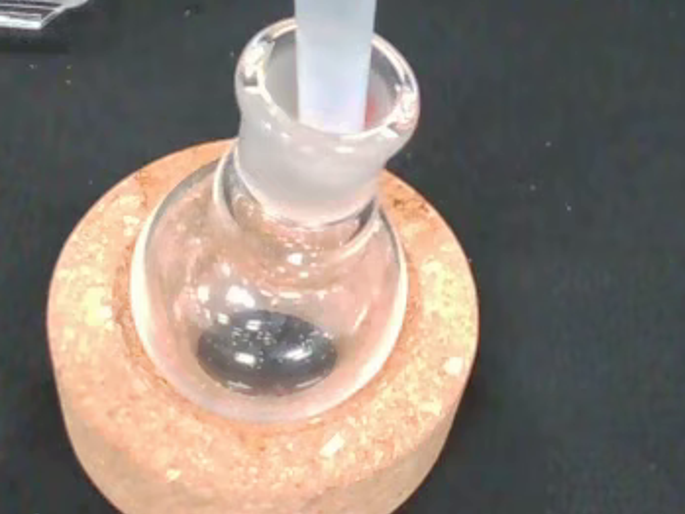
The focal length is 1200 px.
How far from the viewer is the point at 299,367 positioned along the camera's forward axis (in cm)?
20.8

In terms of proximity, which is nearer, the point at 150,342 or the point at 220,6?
the point at 150,342

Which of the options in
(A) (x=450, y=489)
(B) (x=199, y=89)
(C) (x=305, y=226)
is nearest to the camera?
(C) (x=305, y=226)

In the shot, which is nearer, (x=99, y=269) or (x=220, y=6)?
(x=99, y=269)

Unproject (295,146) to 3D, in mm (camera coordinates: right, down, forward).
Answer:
(-7, -16, 171)

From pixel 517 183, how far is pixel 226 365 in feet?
0.34

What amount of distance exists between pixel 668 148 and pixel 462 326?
101mm

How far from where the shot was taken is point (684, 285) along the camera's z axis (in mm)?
269

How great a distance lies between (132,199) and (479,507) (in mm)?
90

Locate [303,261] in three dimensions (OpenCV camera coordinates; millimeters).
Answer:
(-6, 1, 197)

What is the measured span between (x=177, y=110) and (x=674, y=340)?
4.97 inches

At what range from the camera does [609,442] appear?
0.801ft

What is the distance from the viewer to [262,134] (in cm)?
17.1

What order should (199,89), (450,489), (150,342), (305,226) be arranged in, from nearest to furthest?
(305,226), (150,342), (450,489), (199,89)

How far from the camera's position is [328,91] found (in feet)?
0.53

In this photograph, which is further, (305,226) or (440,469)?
(440,469)

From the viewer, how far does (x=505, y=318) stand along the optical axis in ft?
0.85

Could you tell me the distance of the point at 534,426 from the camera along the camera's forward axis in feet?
0.80

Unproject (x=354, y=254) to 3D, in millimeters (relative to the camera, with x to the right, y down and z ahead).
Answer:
(2, -1, 204)

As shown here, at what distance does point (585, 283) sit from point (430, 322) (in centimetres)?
6.0

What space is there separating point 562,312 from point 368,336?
6.6cm

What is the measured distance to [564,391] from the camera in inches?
9.86

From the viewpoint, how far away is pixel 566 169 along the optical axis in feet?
0.94
